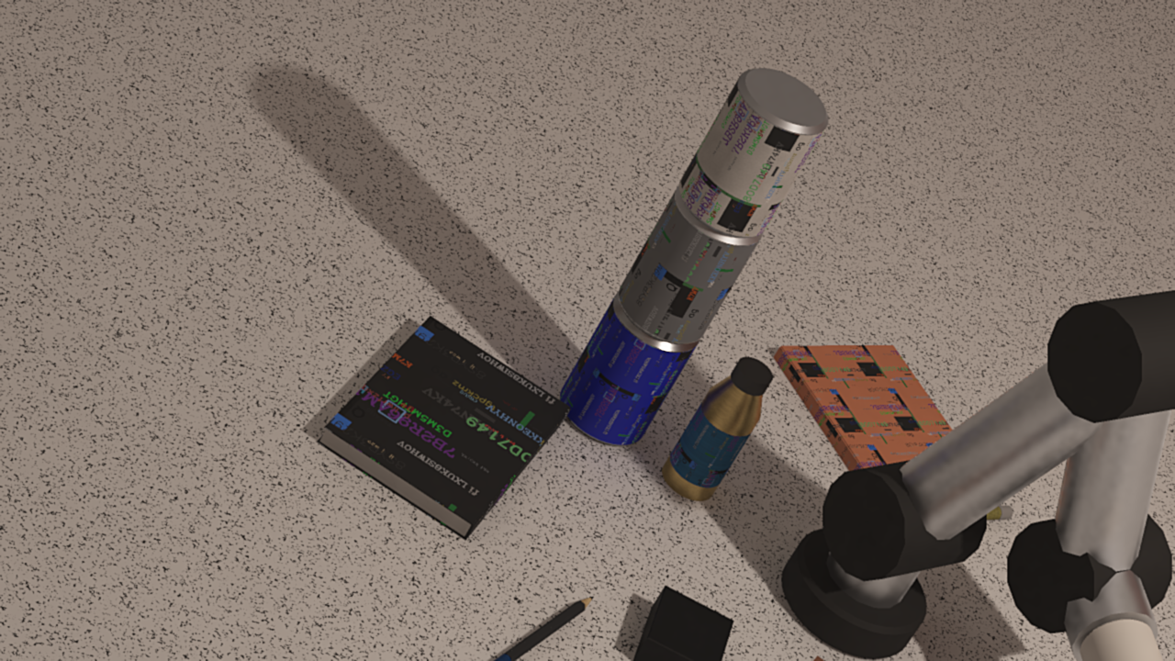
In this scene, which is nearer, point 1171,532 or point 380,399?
point 380,399

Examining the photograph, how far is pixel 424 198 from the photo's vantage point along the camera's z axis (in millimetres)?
2786

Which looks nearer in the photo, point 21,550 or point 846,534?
point 21,550

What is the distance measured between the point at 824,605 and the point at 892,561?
0.246 ft

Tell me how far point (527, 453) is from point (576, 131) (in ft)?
1.592

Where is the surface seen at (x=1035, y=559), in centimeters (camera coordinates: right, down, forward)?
(33.4, 17.1, 252.1)

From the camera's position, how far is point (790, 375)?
281.2 centimetres

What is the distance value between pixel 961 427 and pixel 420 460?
0.398m

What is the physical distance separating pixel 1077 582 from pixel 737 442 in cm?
28.6

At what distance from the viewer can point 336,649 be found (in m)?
2.330

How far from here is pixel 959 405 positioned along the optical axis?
2.897 m

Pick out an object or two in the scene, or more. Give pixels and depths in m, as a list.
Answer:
- can (621, 379): 2.597 m

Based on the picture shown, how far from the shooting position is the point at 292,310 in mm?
2596

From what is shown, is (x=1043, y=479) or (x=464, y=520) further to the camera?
(x=1043, y=479)

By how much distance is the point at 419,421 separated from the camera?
2532mm

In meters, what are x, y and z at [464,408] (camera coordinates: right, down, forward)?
(-0.094, 0.059, 2.569)

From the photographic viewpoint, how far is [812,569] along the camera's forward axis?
8.437 feet

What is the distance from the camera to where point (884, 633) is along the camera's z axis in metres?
2.556
